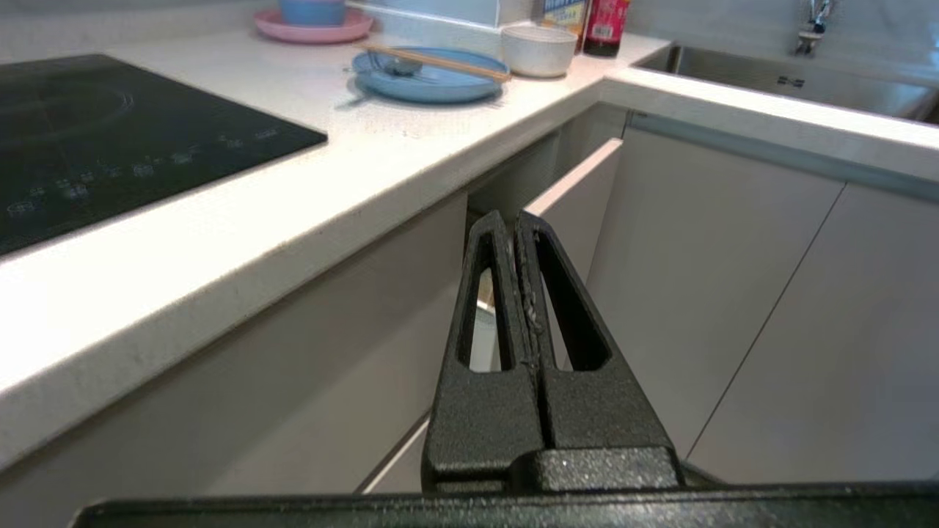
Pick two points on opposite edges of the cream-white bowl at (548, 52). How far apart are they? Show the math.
True span ~ 10.1 cm
Endpoints: (503, 49), (574, 54)
Apparent span = sqrt((574 - 503)**2 + (54 - 49)**2) = 71 px
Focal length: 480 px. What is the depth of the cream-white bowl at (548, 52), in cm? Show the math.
Depth = focal length * true span / apparent span = 480 * 10.1 / 71 = 68.3 cm
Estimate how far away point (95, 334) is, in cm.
22.5
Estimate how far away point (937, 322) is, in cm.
66.6
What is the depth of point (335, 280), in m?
0.396
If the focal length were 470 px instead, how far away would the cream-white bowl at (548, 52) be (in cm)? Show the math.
Depth = focal length * true span / apparent span = 470 * 10.1 / 71 = 66.9 cm
